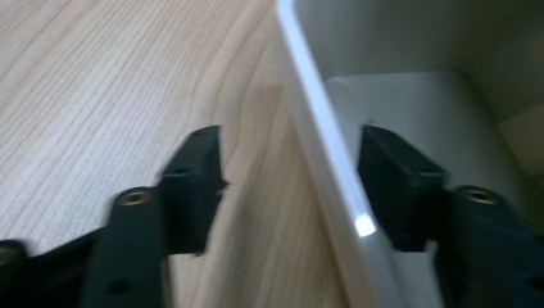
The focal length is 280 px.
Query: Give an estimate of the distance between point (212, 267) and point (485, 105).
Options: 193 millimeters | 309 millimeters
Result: 193 millimeters
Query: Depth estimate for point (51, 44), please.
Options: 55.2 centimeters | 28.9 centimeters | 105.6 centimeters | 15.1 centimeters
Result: 15.1 centimeters
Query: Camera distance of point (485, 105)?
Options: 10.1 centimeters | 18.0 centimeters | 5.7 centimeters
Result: 18.0 centimeters
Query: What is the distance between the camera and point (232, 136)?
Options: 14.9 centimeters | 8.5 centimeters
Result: 14.9 centimeters
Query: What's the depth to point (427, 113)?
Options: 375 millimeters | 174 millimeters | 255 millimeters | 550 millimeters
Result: 174 millimeters
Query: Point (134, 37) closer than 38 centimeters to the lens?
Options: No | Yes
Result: Yes
